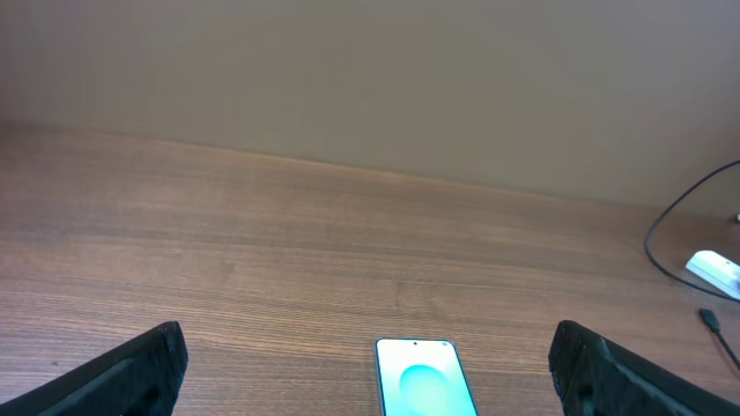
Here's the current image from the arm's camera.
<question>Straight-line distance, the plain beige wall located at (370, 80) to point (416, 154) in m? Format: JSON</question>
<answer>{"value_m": 0.14}</answer>
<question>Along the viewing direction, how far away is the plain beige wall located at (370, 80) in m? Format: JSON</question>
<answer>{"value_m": 0.57}</answer>
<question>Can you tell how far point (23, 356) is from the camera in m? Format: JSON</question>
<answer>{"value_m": 0.25}</answer>
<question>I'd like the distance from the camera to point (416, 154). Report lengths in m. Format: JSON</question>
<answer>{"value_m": 0.63}</answer>
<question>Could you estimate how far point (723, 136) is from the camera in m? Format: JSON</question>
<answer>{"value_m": 0.64}</answer>
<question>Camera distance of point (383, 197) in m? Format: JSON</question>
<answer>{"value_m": 0.55}</answer>
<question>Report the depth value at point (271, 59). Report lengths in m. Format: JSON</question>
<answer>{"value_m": 0.54}</answer>
